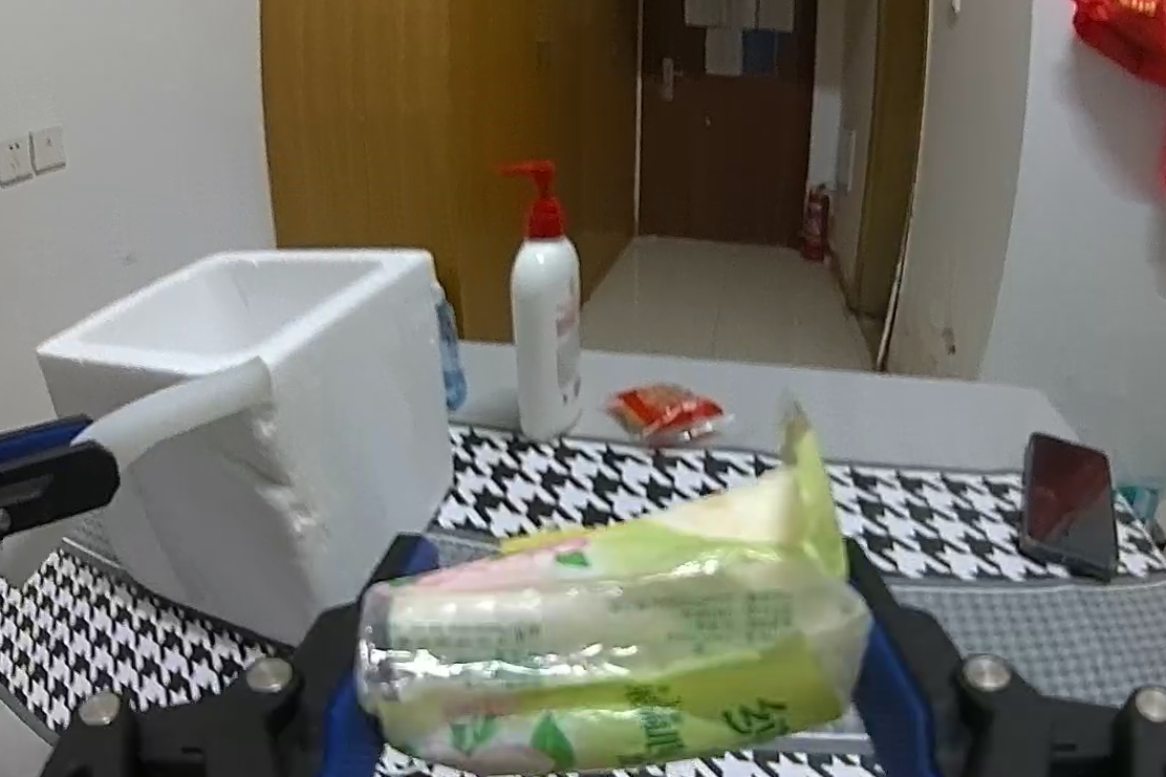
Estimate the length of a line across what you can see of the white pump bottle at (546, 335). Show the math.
Actual span ≈ 20.0 cm
Edge pixels: (541, 160), (550, 439)
Span in the image = sqrt((550 - 541)^2 + (439 - 160)^2) = 279 px
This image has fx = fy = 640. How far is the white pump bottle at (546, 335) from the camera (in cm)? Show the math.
Depth = focal length * actual span / span in the image = 640 * 20.0 / 279 = 45.9 cm
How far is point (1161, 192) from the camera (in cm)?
101.0
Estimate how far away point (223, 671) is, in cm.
26.0
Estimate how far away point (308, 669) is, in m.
0.07
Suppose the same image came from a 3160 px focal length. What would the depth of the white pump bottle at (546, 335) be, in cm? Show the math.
Depth = focal length * actual span / span in the image = 3160 * 20.0 / 279 = 226.5 cm
